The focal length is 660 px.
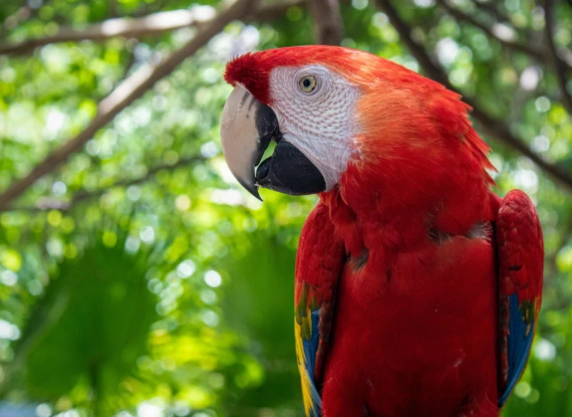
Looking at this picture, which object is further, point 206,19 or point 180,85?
point 180,85

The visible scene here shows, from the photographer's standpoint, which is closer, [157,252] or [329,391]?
[329,391]

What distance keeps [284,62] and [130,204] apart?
2.68 m

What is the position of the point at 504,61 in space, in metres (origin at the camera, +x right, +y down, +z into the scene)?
(1.33, -0.90, 4.05)

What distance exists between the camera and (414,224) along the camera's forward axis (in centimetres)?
124

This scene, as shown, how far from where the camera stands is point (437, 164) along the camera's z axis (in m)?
1.22

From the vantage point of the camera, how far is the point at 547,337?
324 cm

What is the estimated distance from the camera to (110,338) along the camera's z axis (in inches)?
80.7

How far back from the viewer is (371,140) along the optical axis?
1.20 meters

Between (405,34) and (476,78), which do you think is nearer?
(405,34)

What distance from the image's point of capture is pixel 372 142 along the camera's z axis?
1.20 m

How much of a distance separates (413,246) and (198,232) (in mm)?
2426

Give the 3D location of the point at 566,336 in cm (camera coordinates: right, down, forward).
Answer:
(112, 51, 264)

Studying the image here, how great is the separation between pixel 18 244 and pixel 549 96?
3.06m

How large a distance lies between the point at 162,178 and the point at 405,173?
2953 millimetres

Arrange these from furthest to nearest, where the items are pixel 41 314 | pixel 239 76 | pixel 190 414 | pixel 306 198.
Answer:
1. pixel 306 198
2. pixel 190 414
3. pixel 41 314
4. pixel 239 76

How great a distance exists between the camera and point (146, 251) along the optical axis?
2155 mm

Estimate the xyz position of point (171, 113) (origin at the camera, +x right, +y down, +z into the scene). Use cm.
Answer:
(-72, -59, 417)

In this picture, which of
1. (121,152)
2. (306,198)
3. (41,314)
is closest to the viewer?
(41,314)

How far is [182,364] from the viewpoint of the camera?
8.56 feet

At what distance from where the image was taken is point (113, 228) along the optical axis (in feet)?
7.28

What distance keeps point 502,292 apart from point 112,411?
4.51 ft

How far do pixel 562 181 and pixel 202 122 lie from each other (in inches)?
81.8
